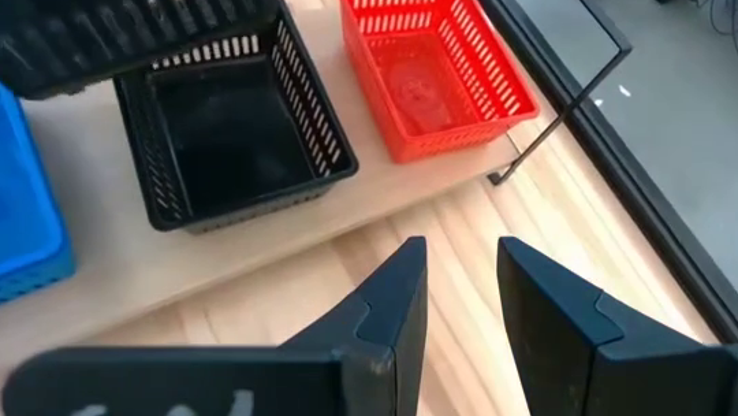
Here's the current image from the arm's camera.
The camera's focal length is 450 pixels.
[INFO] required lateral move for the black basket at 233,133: left
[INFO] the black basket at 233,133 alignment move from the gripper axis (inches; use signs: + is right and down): [-6, 1]
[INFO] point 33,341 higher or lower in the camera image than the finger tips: lower
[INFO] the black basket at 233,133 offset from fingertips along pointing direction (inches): 8
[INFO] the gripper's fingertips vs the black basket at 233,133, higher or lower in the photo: lower
